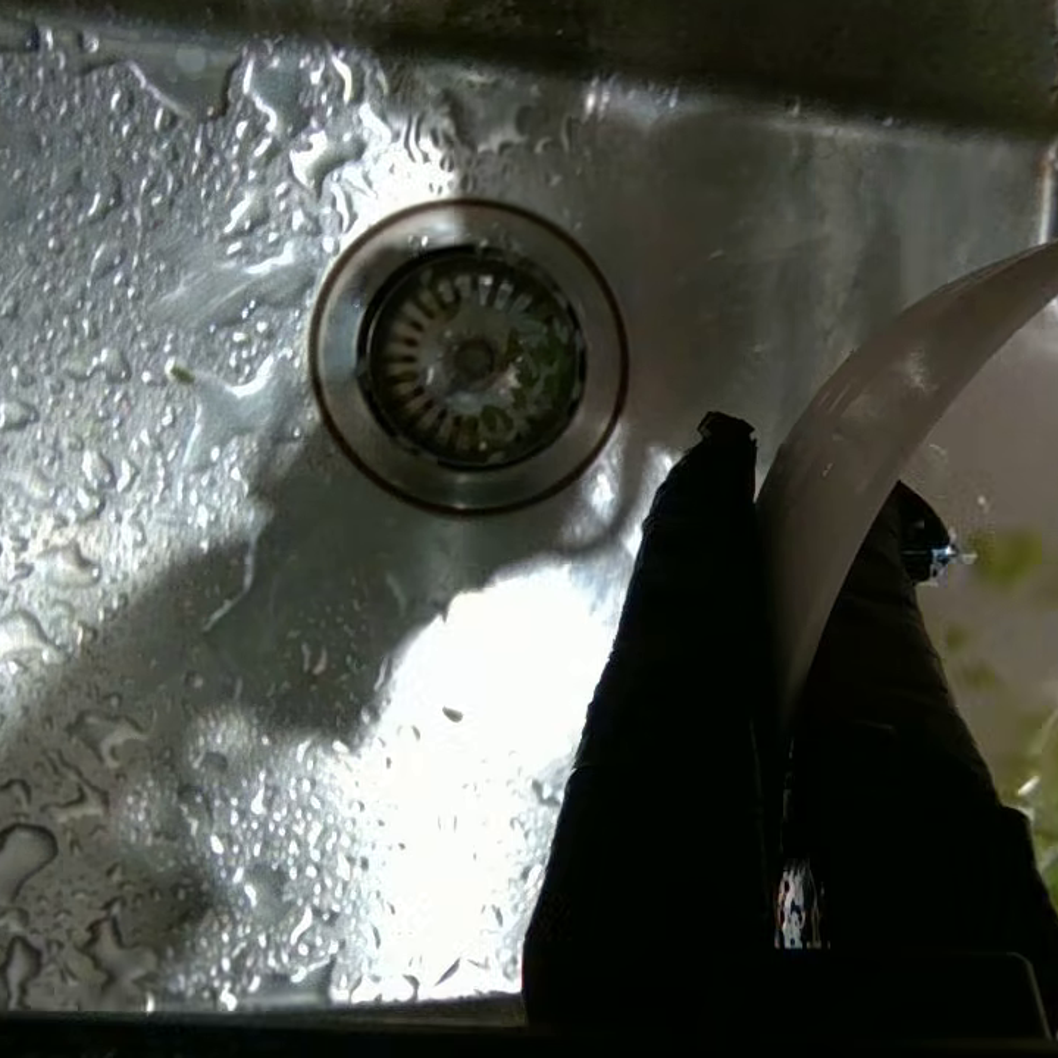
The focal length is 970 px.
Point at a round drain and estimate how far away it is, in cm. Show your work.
Position in the image: (466, 321)
Opposite edges: (451, 202), (485, 509)
Span in the image = sqrt((485 - 451)^2 + (509 - 202)^2) = 309 px
Actual span: about 11.3 cm
Depth = focal length * actual span / span in the image = 970 * 11.3 / 309 = 35.5 cm
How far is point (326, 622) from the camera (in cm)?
36.6
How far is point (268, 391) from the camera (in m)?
0.345
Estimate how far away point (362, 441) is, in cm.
35.7
